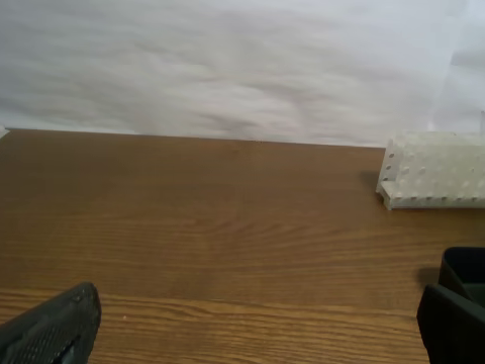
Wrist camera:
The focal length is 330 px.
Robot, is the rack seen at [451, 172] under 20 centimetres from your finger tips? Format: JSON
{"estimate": false}
